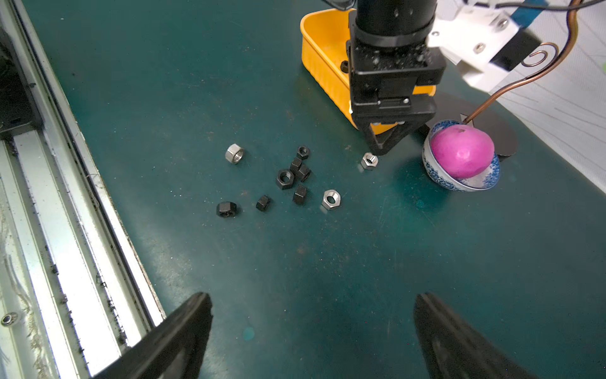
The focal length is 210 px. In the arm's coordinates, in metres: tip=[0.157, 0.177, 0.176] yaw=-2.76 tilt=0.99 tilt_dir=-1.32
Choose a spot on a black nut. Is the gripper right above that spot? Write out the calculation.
Black nut: pixel (226, 208)
Where the gripper would land: (279, 310)
Error right in the image ≈ -0.074 m
Error up in the image ≈ 0.102 m
Image right, in the arm's axes = (cos(yaw), sin(yaw)) = (cos(-2.76), sin(-2.76)) = (-0.928, -0.372)
Image up, in the arm's axes = (-sin(yaw), cos(yaw)) = (0.372, -0.928)
Move = error right × image right + error up × image up = -0.074 × (-0.928, -0.372) + 0.102 × (0.372, -0.928) = (0.107, -0.067) m
Target = tip + move = (0.157, 0.177) + (0.107, -0.067) = (0.264, 0.110) m
Distance to move = √(0.107² + (-0.067)²) = 0.126 m
Lined up (within 0.02 m)? 0.126 ≥ 0.02, so no
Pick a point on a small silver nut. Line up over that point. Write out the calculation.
Small silver nut: pixel (234, 153)
Where the gripper would land: (279, 310)
Error right in the image ≈ -0.076 m
Error up in the image ≈ 0.176 m
Image right, in the arm's axes = (cos(yaw), sin(yaw)) = (cos(-2.76), sin(-2.76)) = (-0.928, -0.372)
Image up, in the arm's axes = (-sin(yaw), cos(yaw)) = (0.372, -0.928)
Move = error right × image right + error up × image up = -0.076 × (-0.928, -0.372) + 0.176 × (0.372, -0.928) = (0.136, -0.135) m
Target = tip + move = (0.157, 0.177) + (0.136, -0.135) = (0.293, 0.042) m
Distance to move = √(0.136² + (-0.135)²) = 0.192 m
Already lined up (within 0.02 m)? 0.192 ≥ 0.02, so no
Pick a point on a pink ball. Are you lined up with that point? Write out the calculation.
Pink ball: pixel (461, 145)
Where the gripper would land: (279, 310)
Error right in the image ≈ 0.236 m
Error up in the image ≈ 0.193 m
Image right, in the arm's axes = (cos(yaw), sin(yaw)) = (cos(-2.76), sin(-2.76)) = (-0.928, -0.372)
Image up, in the arm's axes = (-sin(yaw), cos(yaw)) = (0.372, -0.928)
Move = error right × image right + error up × image up = 0.236 × (-0.928, -0.372) + 0.193 × (0.372, -0.928) = (-0.147, -0.267) m
Target = tip + move = (0.157, 0.177) + (-0.147, -0.267) = (0.010, -0.090) m
Distance to move = √((-0.147)² + (-0.267)²) = 0.305 m
Lined up (within 0.02 m)? 0.305 ≥ 0.02, so no
